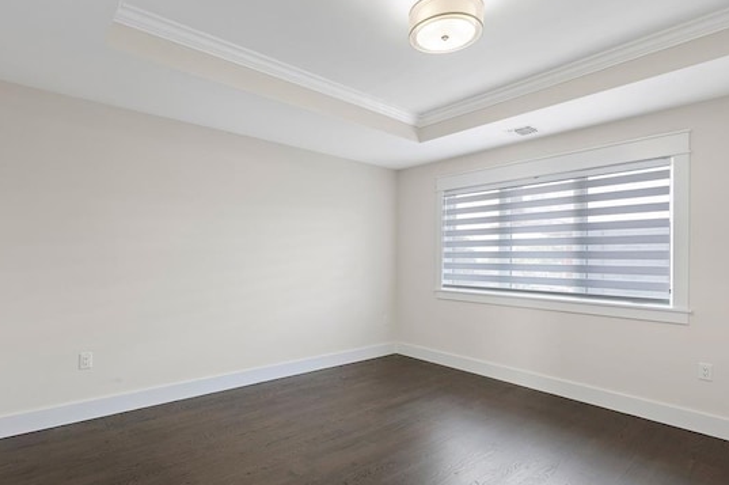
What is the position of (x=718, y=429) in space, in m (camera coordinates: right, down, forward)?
(2.53, 1.35, 2.97)

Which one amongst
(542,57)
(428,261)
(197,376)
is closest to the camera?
(542,57)

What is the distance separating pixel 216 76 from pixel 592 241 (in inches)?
134

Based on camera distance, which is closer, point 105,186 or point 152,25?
point 152,25

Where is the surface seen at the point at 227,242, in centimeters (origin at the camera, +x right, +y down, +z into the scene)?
(-131, 0, 374)

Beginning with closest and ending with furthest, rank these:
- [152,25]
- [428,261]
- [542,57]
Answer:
[152,25] → [542,57] → [428,261]

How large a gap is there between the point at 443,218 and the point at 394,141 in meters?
1.29

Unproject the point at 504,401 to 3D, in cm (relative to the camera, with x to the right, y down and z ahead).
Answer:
(124, 142, 359)

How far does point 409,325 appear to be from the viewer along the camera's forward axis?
525cm

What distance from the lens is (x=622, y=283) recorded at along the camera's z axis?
3529mm

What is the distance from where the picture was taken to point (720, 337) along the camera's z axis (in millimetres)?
3036

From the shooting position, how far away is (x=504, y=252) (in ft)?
14.4

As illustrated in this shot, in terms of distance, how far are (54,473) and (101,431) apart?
0.56m

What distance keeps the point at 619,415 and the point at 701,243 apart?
4.85 feet

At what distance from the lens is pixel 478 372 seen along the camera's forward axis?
14.5 feet

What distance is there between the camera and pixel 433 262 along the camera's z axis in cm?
501

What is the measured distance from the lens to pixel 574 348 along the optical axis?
373cm

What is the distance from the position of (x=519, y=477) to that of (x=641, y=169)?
2658 millimetres

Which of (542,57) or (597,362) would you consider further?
(597,362)

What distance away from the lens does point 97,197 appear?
302 centimetres

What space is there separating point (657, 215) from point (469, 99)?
180 cm

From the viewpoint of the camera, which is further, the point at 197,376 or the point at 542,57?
the point at 197,376

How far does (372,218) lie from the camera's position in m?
5.15
